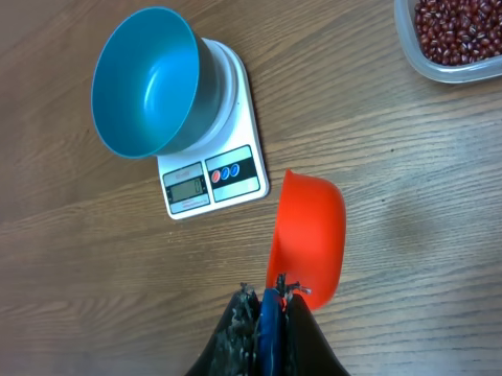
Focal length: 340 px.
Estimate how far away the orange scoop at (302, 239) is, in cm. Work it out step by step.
Actual span ≈ 2.9 cm
Endpoints: (273, 235), (343, 247)
Span in pixels = sqrt((343 - 273)^2 + (247 - 235)^2) = 71 px
Depth = focal length * actual span / span in pixels = 340 * 2.9 / 71 = 13.9 cm
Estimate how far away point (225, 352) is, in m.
0.061
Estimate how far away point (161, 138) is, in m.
0.432
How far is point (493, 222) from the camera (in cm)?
29.7
